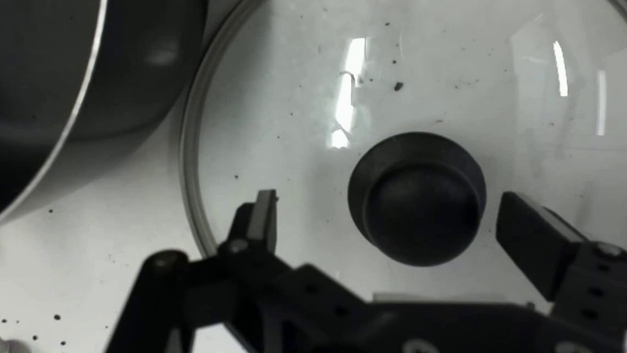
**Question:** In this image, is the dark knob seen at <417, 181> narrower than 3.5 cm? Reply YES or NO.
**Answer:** NO.

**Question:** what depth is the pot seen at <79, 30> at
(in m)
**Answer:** 0.219

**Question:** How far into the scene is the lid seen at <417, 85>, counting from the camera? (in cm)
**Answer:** 19.9

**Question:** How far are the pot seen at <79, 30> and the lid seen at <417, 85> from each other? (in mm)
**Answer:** 182

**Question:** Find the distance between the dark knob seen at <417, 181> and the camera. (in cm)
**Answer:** 16.7

